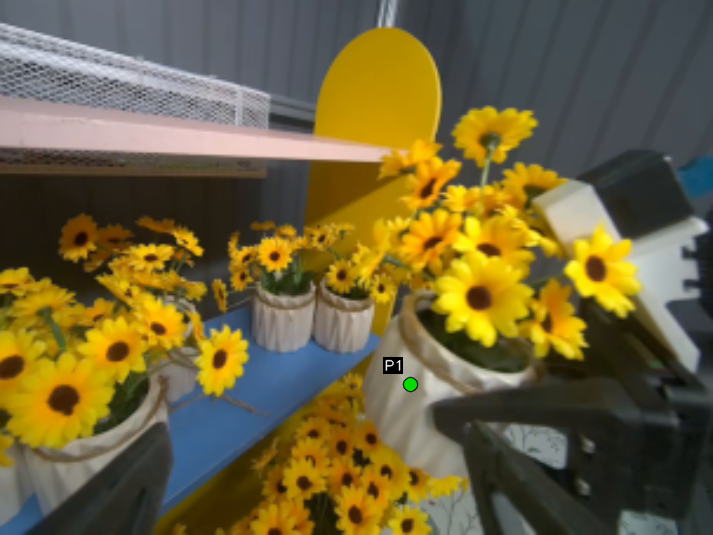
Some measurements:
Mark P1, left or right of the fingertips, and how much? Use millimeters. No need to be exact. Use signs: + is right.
49
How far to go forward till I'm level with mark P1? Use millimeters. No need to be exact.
51
